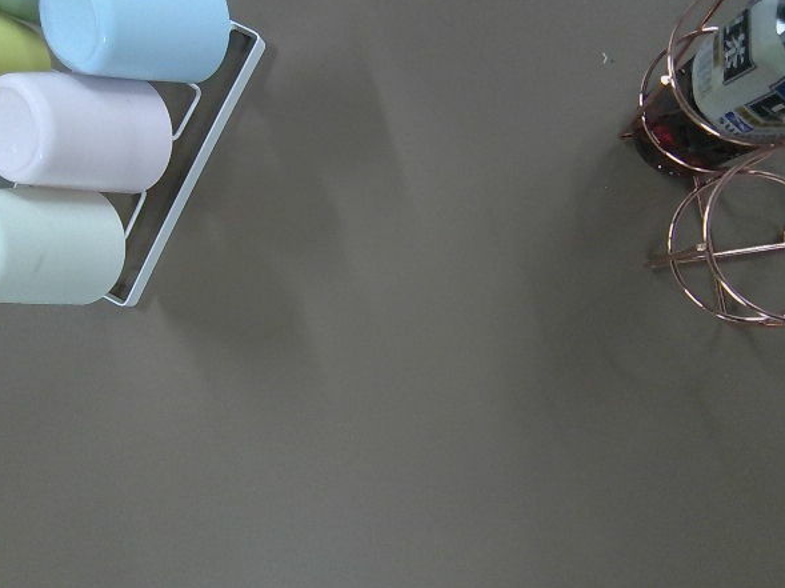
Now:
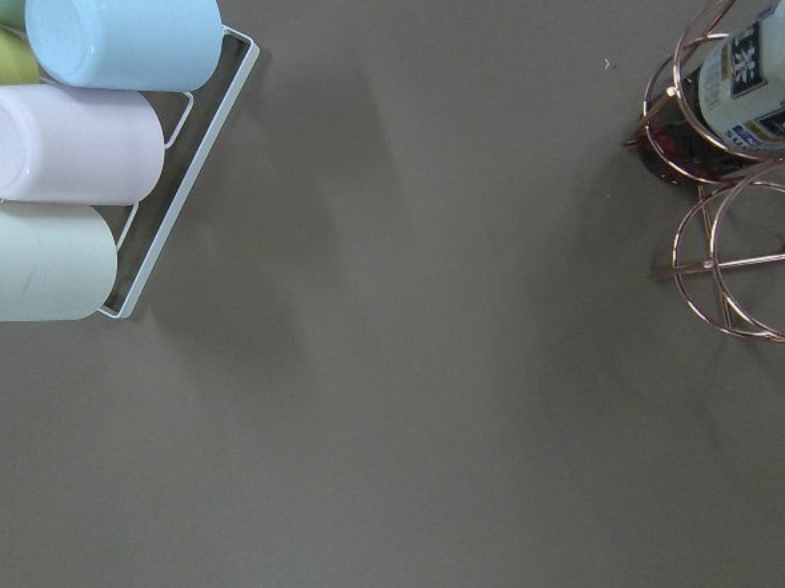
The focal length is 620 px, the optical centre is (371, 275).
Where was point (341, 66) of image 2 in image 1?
[345, 60]
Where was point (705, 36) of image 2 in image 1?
[700, 29]
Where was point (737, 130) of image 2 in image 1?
[729, 116]
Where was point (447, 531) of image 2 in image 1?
[447, 515]
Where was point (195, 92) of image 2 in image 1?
[201, 84]
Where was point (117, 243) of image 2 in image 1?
[126, 231]
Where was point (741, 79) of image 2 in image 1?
[732, 65]
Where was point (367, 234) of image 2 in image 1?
[369, 224]
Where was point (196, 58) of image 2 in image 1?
[203, 49]
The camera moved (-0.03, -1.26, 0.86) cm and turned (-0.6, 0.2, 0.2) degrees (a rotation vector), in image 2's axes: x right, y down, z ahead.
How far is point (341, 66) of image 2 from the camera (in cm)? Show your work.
Match in image 1: (345, 60)
Lens distortion: small
Without the rotation = (345, 60) rotated by (0.6, -0.2, -0.2) degrees = (342, 53)
Shift in y = 53 - 66 = -13 px
Pixels from centre = 53 - 275 = -222 px
Depth = (focal length · move down - pixels from centre · move ahead) / shift = (620 · (-1.26) - (-222) · 0.86) / (-13) = (-781.2 - (-190.92)) / (-13) = -590.28 / (-13) = 45.4 cm
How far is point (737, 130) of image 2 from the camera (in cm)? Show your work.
Match in image 1: (729, 116)
Lens distortion: small
Without the rotation = (729, 116) rotated by (0.6, -0.2, -0.2) degrees = (727, 108)
Shift in y = 108 - 130 = -22 px
Pixels from centre = 108 - 275 = -167 px
Depth = (focal length · move down - pixels from centre · move ahead) / shift = (620 · (-1.26) - (-167) · 0.86) / (-22) = (-781.2 - (-143.62)) / (-22) = -637.58 / (-22) = 29.0 cm
